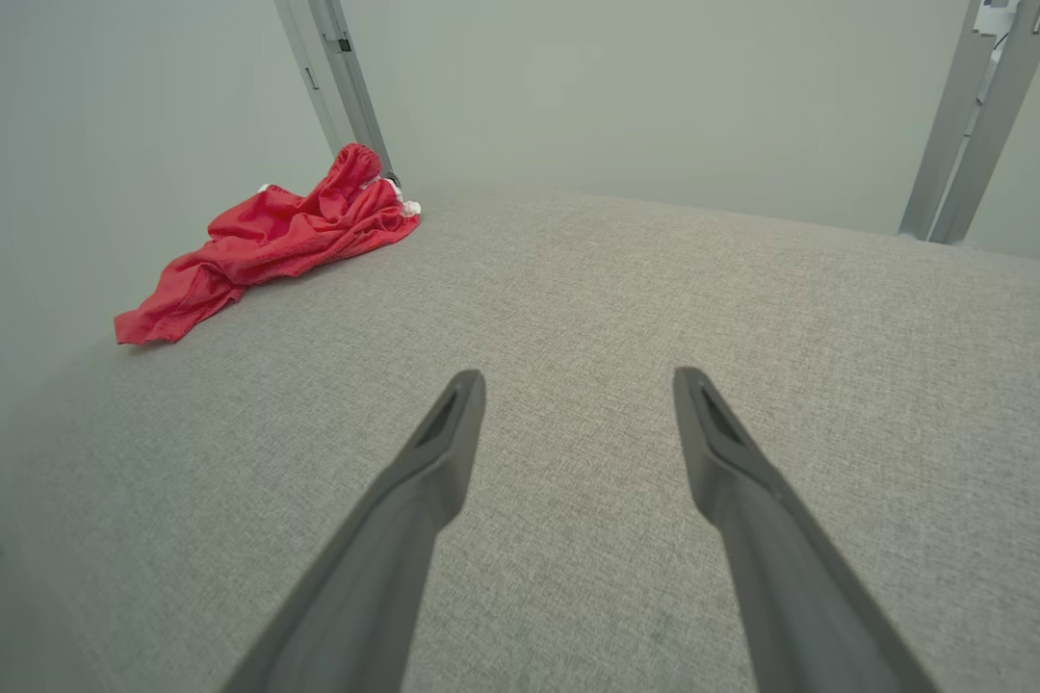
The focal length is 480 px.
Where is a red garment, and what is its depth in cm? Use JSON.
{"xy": [299, 232], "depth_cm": 38.5}
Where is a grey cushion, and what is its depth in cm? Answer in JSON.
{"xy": [945, 376], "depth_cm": 22.6}
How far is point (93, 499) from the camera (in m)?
0.257
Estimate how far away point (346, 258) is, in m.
0.411
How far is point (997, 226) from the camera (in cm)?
55.1
